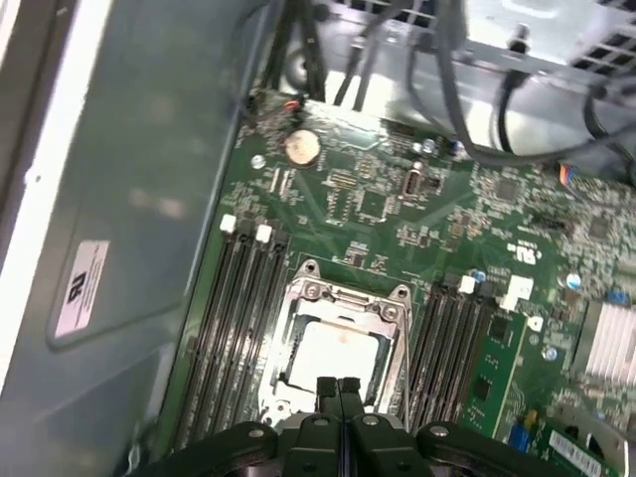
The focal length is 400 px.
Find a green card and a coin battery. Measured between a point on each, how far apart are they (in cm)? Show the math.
Green card: pixel (496, 371), depth ≈ 20.5 cm
Coin battery: pixel (301, 148), depth ≈ 22.7 cm
Offset across the image ≈ 15.9 cm
Depth offset = 22.7 - 20.5 = 2.2 cm
Total distance = sqrt(offset across the image^2 + depth offset^2) = sqrt(15.9^2 + 2.2^2) = 16.1 cm
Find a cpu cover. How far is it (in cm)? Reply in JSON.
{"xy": [343, 296], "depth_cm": 22.6}
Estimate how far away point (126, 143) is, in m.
0.127
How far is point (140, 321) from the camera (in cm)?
17.5
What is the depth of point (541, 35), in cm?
15.0
